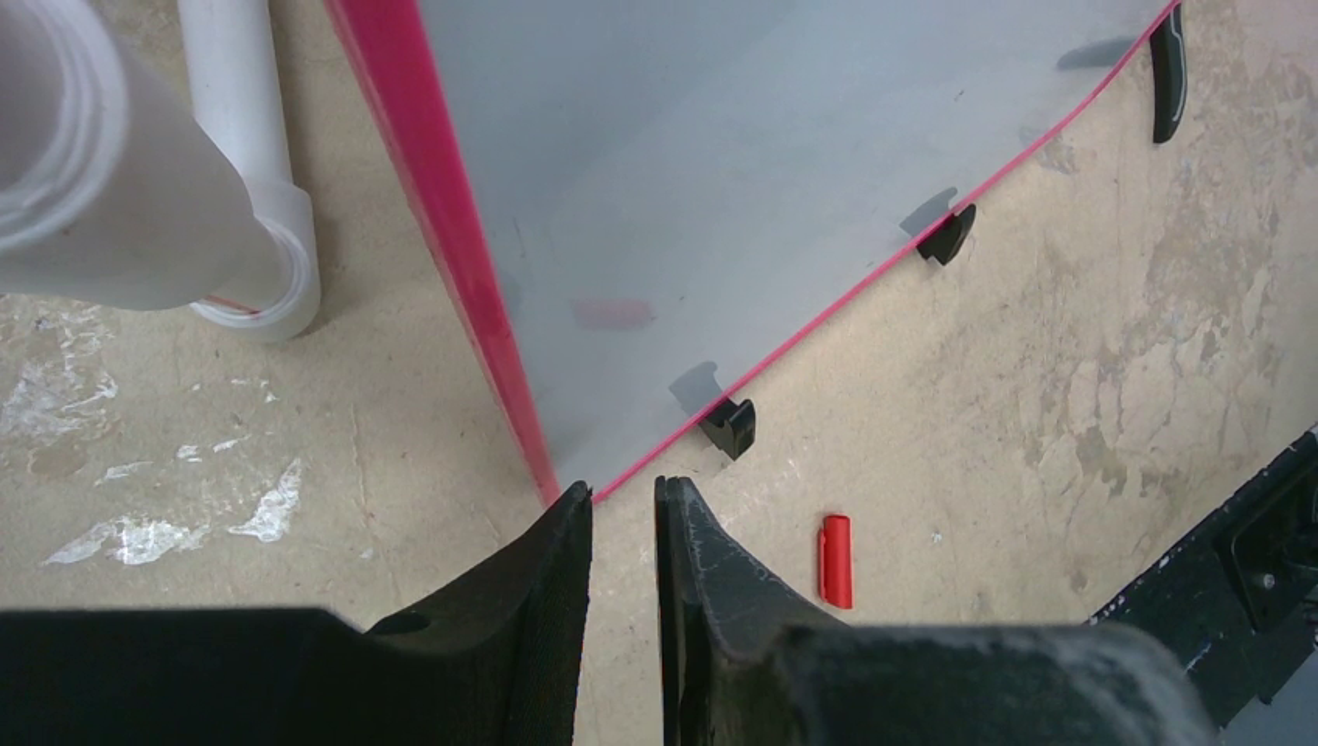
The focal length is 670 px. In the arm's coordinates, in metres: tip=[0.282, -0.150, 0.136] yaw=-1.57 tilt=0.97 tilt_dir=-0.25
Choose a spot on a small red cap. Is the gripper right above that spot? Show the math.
Small red cap: at (835, 535)
Going straight down, the gripper lands at: (539, 465)
Offset right in the image ≈ 0.136 m
Offset up in the image ≈ -0.034 m
Image right, in the arm's axes = (cos(yaw), sin(yaw)) = (cos(-1.57), sin(-1.57)) = (0.001, -1.000)
Image up, in the arm's axes = (-sin(yaw), cos(yaw)) = (1.000, 0.001)
Move = offset right × image right + offset up × image up = 0.136 × (0.001, -1.000) + (-0.034) × (1.000, 0.001) = (-0.034, -0.136) m
New position = tip + move = (0.282, -0.150) + (-0.034, -0.136) = (0.248, -0.286) m
Distance to move = √((-0.034)² + (-0.136)²) = 0.140 m
Lined up (within 0.02 m)? 0.140 ≥ 0.02, so no
